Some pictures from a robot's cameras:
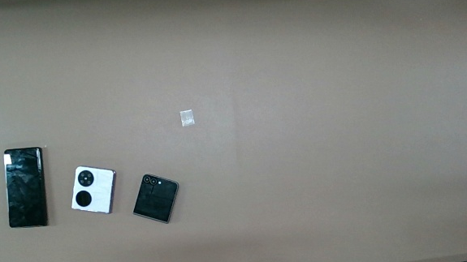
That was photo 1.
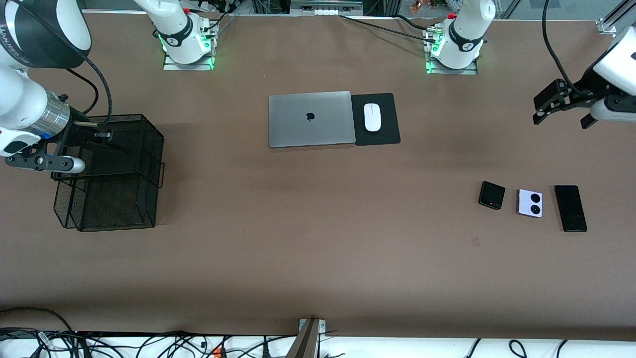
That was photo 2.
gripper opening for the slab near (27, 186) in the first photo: 7.5 centimeters.
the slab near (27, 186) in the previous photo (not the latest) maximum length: 15.5 centimeters.
